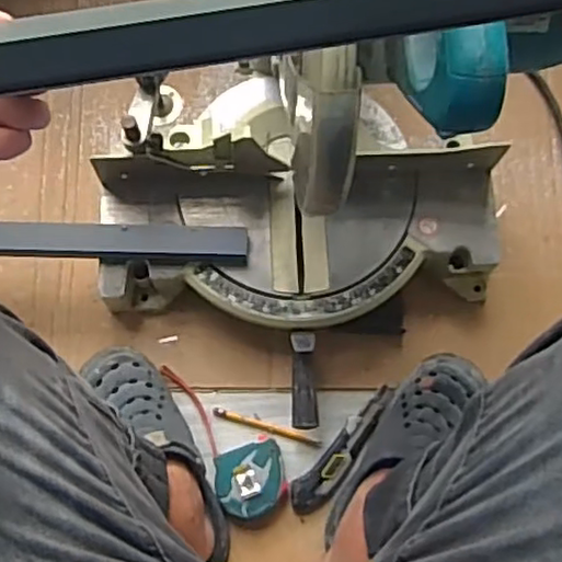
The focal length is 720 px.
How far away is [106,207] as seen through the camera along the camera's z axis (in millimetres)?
828

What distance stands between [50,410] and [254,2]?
293 mm

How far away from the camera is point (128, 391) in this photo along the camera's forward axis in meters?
0.801

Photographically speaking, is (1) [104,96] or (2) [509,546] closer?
(2) [509,546]

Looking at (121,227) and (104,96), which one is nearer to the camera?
(121,227)

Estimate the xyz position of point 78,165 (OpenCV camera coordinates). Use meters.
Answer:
(-0.261, -0.148, 0.914)

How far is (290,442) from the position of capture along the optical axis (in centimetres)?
85.3

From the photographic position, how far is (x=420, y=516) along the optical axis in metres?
0.525

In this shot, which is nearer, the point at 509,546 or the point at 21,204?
the point at 509,546

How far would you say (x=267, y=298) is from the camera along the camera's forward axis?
0.814 meters

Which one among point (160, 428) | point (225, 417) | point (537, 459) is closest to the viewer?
point (537, 459)

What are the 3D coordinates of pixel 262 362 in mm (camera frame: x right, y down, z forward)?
(-23, 99, 875)

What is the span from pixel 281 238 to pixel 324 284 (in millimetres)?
73

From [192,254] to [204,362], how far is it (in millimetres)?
142

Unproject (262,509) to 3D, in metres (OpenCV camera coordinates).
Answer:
(-0.021, 0.255, 0.799)

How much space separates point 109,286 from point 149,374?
110 mm

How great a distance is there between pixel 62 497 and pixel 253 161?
46.9 centimetres

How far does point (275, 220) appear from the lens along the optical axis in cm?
83.4

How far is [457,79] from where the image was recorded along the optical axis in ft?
1.343

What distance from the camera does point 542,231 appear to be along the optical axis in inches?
36.39

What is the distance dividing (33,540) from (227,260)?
44.8 cm

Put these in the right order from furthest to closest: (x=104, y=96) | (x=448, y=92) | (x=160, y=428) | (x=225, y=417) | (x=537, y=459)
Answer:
(x=104, y=96) > (x=225, y=417) > (x=160, y=428) > (x=537, y=459) > (x=448, y=92)

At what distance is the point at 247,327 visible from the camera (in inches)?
34.72
